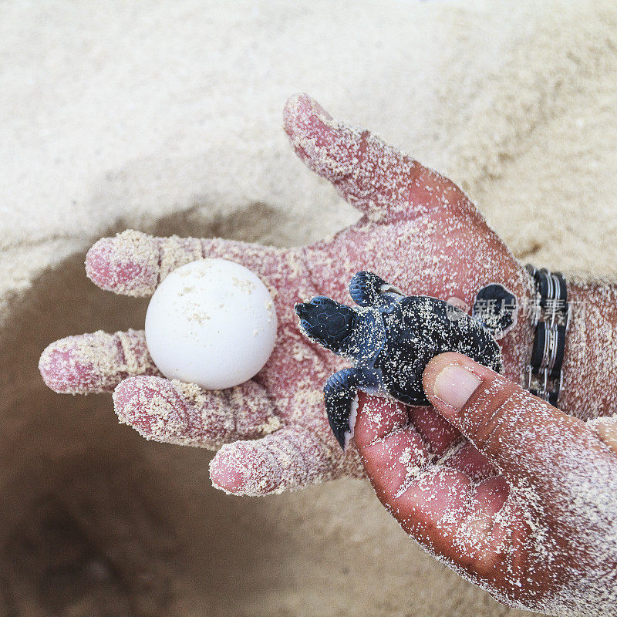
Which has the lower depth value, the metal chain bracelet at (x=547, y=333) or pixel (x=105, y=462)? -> It's the metal chain bracelet at (x=547, y=333).
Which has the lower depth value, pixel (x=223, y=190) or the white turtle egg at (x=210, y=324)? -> It's the white turtle egg at (x=210, y=324).
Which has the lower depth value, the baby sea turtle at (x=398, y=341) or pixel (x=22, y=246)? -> It's the baby sea turtle at (x=398, y=341).
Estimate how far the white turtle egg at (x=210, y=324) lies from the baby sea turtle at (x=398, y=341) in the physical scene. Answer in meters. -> Roughly 0.067 m in a straight line.
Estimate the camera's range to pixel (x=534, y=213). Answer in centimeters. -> Close to 40.2 cm.
